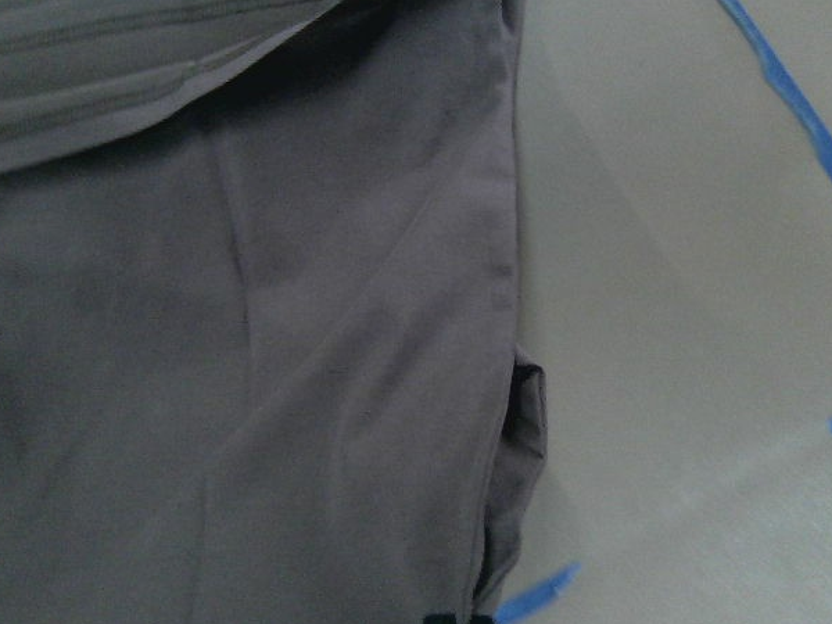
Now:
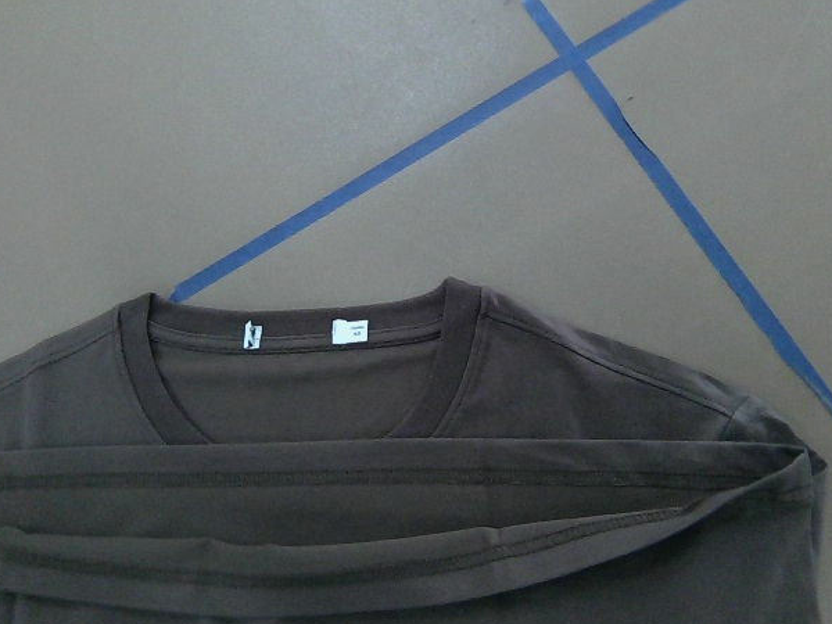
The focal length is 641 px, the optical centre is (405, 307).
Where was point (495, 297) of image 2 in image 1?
out of view
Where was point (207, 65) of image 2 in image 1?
out of view
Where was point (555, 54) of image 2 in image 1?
out of view
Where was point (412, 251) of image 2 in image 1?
out of view
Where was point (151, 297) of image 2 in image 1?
out of view
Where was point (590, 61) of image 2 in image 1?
out of view
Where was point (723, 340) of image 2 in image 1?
out of view
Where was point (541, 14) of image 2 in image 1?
out of view
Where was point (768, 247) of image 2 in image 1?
out of view
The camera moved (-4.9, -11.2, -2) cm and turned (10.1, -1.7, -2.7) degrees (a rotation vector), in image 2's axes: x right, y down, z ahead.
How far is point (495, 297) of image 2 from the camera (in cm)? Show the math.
Match in image 1: out of view, so can't triangulate
Estimated depth ~ 33.1 cm
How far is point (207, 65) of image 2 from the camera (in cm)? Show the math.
Match in image 1: out of view, so can't triangulate
Estimated depth ~ 38.9 cm
